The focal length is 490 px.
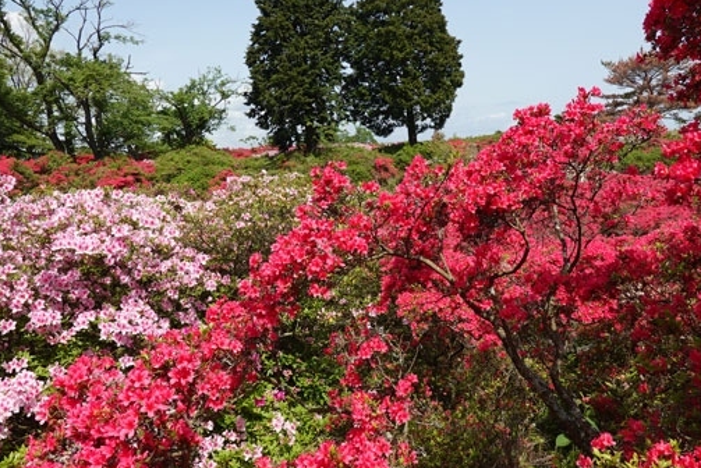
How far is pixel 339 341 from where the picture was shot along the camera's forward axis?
6461 mm

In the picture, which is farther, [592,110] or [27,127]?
[27,127]

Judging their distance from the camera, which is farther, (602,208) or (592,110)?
(602,208)

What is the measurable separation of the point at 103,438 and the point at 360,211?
2.65m

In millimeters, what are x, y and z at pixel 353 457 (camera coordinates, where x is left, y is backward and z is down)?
(-25, -3634, 1626)

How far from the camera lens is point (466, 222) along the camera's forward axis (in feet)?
14.8

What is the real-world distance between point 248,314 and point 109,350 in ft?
9.49

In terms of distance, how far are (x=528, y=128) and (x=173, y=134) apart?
28.7 m

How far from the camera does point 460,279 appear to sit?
478 cm

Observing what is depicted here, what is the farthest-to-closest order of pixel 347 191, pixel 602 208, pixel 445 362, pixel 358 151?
pixel 358 151 → pixel 445 362 → pixel 602 208 → pixel 347 191

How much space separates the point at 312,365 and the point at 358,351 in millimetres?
3009

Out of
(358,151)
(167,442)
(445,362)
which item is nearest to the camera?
(167,442)

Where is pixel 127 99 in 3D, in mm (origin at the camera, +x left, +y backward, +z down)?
(12345, -27271, -7487)

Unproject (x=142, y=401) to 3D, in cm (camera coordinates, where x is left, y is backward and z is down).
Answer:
(151, -366, 122)

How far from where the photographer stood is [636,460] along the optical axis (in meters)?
2.96

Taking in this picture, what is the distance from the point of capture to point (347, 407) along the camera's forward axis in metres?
4.90

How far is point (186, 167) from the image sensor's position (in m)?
20.6

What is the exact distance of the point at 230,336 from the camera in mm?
4328

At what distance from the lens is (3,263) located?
20.5 feet

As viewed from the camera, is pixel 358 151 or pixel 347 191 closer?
pixel 347 191

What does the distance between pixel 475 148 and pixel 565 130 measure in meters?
17.2

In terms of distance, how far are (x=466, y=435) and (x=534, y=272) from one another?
220cm

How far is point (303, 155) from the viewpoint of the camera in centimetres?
2531
